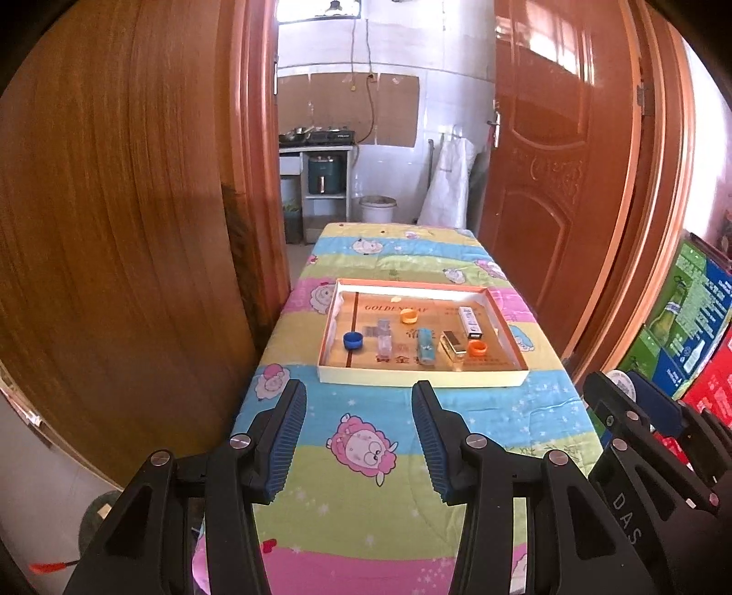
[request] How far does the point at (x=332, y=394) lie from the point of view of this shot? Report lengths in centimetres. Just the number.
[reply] 35.8
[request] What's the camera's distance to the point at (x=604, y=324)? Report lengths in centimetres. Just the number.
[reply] 58.3
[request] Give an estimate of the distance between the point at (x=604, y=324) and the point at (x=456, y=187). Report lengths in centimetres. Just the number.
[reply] 130.1
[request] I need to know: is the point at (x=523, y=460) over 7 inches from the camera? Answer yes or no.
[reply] no
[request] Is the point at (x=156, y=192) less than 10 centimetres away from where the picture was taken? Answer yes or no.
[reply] no
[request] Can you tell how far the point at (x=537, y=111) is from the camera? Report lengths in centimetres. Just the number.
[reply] 68.4
